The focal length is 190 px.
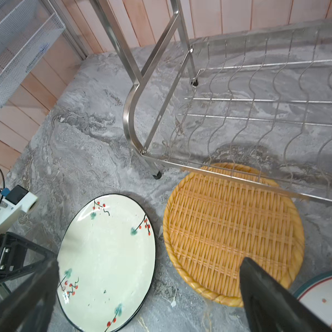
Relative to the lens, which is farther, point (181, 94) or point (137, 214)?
point (181, 94)

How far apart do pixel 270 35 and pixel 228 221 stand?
405 millimetres

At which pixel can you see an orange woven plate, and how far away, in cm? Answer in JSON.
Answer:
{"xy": [232, 230], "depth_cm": 27.5}

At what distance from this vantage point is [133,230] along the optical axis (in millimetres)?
326

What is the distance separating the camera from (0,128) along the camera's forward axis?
56.5 cm

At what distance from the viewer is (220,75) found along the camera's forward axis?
0.429 m

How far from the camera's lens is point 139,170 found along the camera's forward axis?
1.267 ft

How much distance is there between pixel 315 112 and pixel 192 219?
0.257 meters

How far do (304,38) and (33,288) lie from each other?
545mm

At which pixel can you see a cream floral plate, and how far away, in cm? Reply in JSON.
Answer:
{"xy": [108, 259], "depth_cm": 31.7}

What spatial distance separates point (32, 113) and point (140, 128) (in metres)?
0.487

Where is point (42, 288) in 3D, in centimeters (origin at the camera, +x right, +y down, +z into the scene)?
(-5.3, 4.9, 7.5)

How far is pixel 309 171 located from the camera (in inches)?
11.34

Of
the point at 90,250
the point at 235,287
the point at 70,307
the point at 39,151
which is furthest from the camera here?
the point at 39,151

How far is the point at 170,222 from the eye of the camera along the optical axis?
0.299m

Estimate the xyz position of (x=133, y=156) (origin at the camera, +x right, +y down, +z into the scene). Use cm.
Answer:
(-7.6, -2.0, 40.7)

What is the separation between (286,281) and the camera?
8.82 inches

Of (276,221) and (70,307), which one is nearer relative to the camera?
(276,221)

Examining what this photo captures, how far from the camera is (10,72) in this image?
47.2 centimetres
